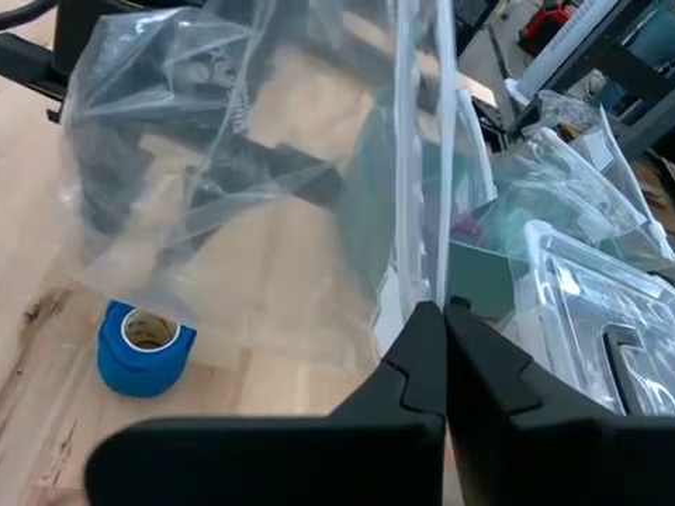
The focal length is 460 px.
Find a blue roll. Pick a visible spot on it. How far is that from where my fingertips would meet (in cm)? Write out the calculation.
Where the fingertips would meet: pixel (441, 326), depth ~ 10.9 cm
Blue roll: pixel (141, 367), depth ~ 25.3 cm
Forward = object depth - fingertip depth = 25.3 - 10.9 = 14.4 cm
Right of the fingertips ~ -15.4 cm
Down from the fingertips ~ 4.8 cm
Distance = sqrt(forward**2 + right**2 + down**2) = sqrt(14.4**2 + (-15.4)**2 + 4.8**2) = 21.6 cm
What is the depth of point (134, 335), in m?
0.26
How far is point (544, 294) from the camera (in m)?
0.29
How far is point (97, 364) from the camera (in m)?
0.27
